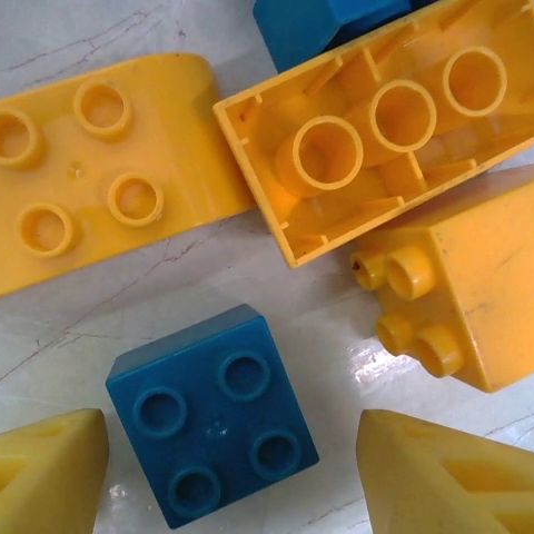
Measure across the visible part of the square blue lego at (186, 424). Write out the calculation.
Actual size ≈ 3.2 cm
Edge pixels: (132, 449), (288, 380)
Size in the image = sqrt((288 - 132)^2 + (449 - 380)^2) = 171 px
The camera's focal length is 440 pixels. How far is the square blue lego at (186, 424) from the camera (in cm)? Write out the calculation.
Distance from the camera = focal length * actual size / size in the image = 440 * 3.2 / 171 = 8.2 cm
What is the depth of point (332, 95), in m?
0.089
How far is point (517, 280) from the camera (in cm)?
7.4
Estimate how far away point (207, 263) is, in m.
0.099
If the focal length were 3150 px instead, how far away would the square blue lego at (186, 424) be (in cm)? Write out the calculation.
Distance from the camera = focal length * actual size / size in the image = 3150 * 3.2 / 171 = 58.9 cm
